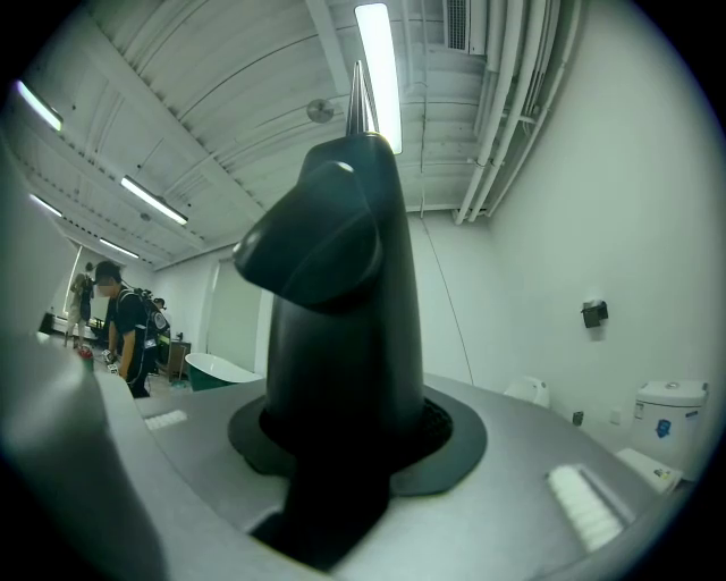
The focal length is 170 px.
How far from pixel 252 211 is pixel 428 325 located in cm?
263.9

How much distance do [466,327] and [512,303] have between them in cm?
63.1

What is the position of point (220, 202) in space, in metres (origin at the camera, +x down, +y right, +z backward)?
(-1.195, -2.024, -1.920)

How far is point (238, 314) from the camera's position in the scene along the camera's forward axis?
2451 millimetres

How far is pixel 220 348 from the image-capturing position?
2341mm

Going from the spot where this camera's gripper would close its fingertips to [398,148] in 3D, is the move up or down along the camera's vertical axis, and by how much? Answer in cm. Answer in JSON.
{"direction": "up", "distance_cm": 118.7}

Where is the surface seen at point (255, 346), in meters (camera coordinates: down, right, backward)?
(0.900, -1.543, -2.208)

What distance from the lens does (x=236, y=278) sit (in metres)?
2.697

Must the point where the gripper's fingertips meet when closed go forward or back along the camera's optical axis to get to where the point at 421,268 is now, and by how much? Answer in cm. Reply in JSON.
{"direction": "forward", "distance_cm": 183.2}

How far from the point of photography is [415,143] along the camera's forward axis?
1367mm

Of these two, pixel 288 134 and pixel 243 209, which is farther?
pixel 243 209

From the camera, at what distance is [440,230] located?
203.8 cm

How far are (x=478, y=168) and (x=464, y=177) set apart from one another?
1.877 ft

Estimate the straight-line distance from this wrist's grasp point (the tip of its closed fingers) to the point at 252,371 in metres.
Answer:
2.799

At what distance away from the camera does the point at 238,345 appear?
7.476ft

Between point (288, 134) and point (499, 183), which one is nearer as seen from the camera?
point (288, 134)

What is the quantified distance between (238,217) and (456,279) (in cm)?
324.0

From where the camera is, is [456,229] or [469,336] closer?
[469,336]

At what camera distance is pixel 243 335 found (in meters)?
2.314

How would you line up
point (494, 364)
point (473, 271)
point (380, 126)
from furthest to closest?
point (473, 271) → point (494, 364) → point (380, 126)

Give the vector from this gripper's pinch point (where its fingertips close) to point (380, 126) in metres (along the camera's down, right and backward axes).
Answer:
(-1.243, 0.153, -0.901)

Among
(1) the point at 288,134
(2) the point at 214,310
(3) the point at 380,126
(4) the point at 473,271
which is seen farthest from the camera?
(2) the point at 214,310

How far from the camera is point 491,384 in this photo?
1.378m

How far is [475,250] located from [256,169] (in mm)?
2762

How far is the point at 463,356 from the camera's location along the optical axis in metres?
1.544

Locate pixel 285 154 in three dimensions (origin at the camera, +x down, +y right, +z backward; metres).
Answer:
(-1.361, -0.789, -1.447)

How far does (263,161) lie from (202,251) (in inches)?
103.33
